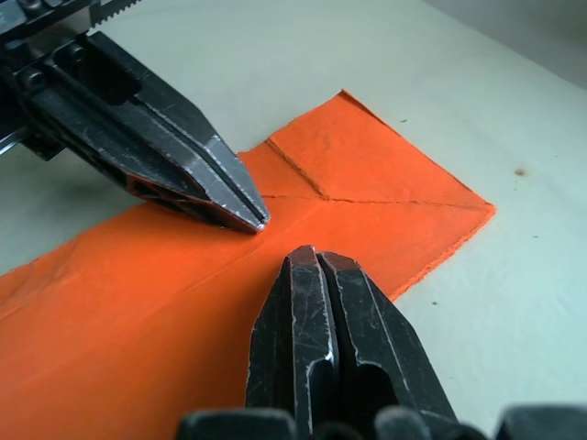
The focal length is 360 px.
what is distance of the strip at [367, 174] to the camera
(in centimetres) Number only.

12.7

what is distance of pixel [151, 168] to the camera
(in centimetres) Number only.

10.2

what is distance of pixel [186, 284] to the camera
(in centimetres) Number only.

10.5

what is distance of pixel [85, 286] to the camera
(in centimetres) Number only.

10.6

